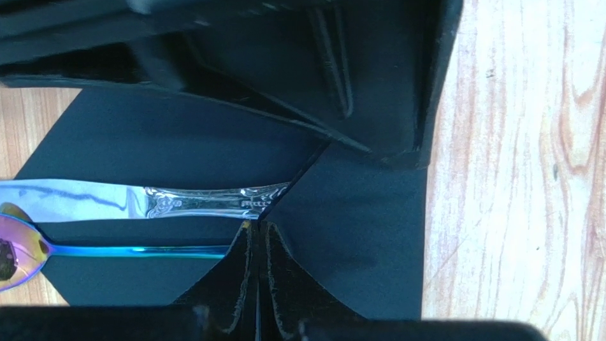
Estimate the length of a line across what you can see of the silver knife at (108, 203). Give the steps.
Real size ≈ 1.6 cm
Edge pixels: (108, 183), (108, 219)
Apparent size = 219 - 183 = 36 px
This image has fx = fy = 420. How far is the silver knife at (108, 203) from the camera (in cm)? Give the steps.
Depth = focal length * real size / apparent size = 420 * 1.6 / 36 = 18.7 cm
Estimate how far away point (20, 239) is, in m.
0.182
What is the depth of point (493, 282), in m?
0.156
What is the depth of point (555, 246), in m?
0.149
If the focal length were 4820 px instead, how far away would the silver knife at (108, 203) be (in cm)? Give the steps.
Depth = focal length * real size / apparent size = 4820 * 1.6 / 36 = 214.2 cm
